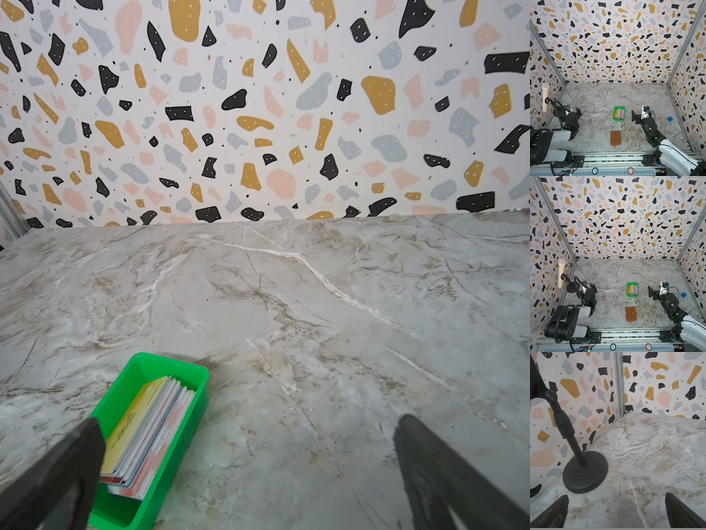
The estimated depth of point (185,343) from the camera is 0.38 meters.
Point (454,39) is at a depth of 0.42 meters.
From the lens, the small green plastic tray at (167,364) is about 0.31 meters away.
